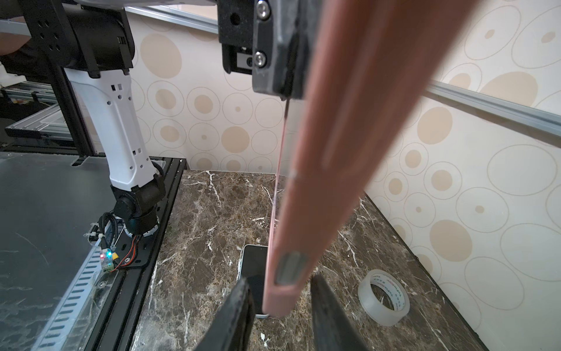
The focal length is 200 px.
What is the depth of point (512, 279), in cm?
43.2
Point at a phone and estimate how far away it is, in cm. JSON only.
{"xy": [252, 266], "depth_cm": 46.0}
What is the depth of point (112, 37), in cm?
26.7
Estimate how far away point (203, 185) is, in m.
0.650
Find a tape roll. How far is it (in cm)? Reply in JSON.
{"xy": [386, 316], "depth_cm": 41.2}
